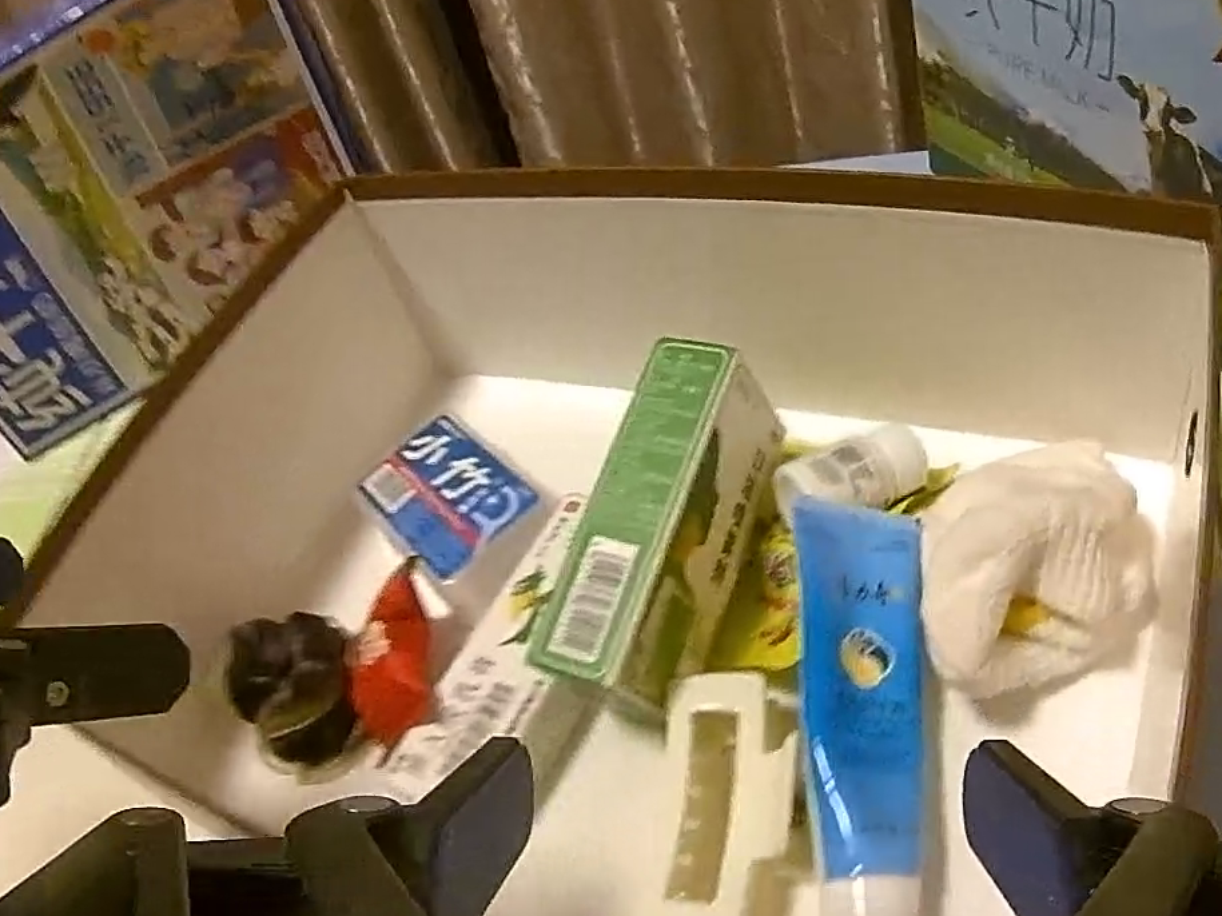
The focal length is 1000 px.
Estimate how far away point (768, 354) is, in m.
0.38
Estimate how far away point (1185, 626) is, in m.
0.23
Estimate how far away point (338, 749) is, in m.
0.33
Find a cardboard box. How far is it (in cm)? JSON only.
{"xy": [665, 532], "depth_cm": 29.3}
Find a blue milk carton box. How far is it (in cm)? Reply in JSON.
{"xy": [79, 188], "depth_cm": 41.1}
